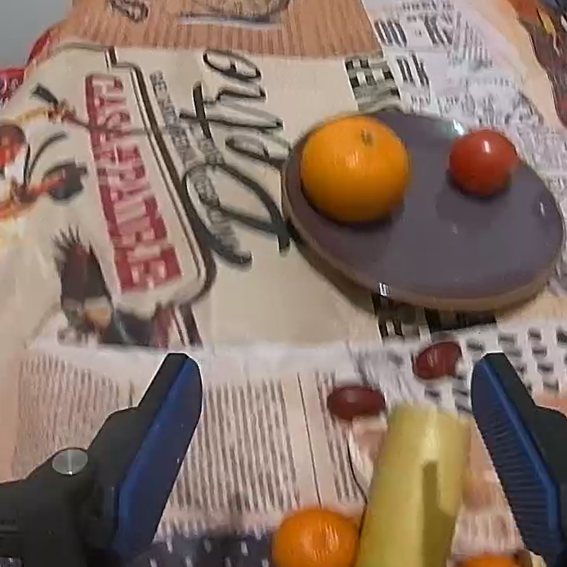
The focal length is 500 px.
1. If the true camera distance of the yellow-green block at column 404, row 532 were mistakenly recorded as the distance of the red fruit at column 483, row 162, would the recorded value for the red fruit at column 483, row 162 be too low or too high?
too low
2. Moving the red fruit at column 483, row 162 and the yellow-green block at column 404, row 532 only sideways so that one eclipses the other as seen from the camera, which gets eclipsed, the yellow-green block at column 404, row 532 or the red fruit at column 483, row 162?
the red fruit
